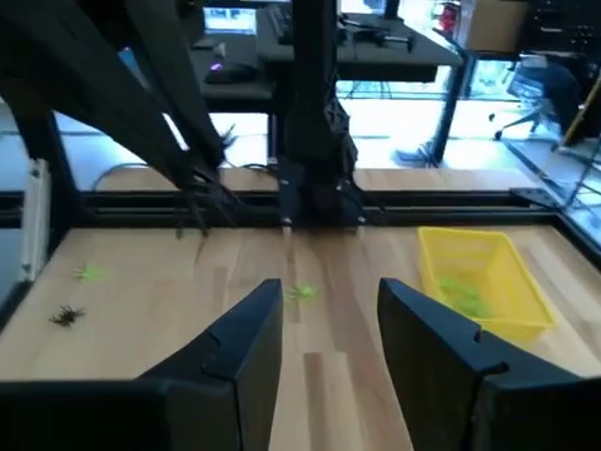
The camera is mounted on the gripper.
fingertips to the small black spider at (69, 315) under 31 cm? Write 1 for yes and 0 for no. -> 0
